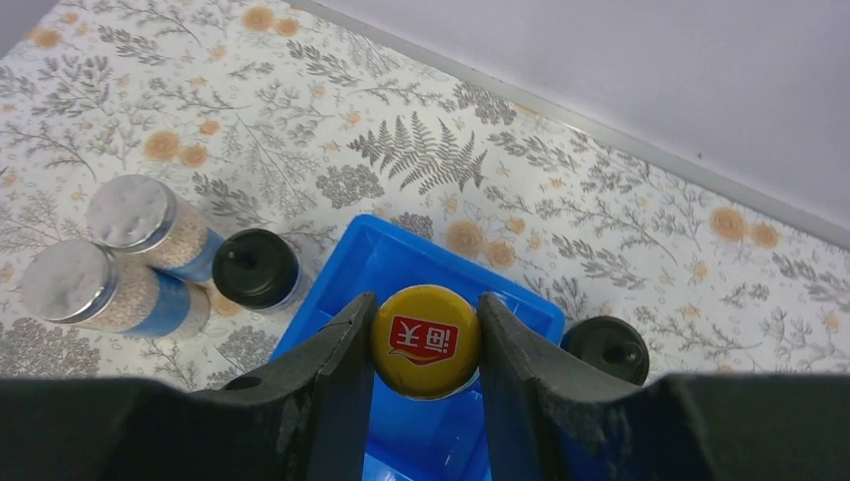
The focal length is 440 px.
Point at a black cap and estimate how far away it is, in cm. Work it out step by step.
Pixel: (255, 263)
Edge pixels: (218, 249), (293, 287)
Size in the image = sqrt((293 - 218)^2 + (287 - 249)^2) = 84 px
Real size ≈ 6.5 cm
Distance = focal length * real size / size in the image = 440 * 6.5 / 84 = 34.0 cm
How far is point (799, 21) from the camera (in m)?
0.323
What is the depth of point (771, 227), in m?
0.472
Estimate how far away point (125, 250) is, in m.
0.304
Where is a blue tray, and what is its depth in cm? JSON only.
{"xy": [426, 445], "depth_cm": 39.8}
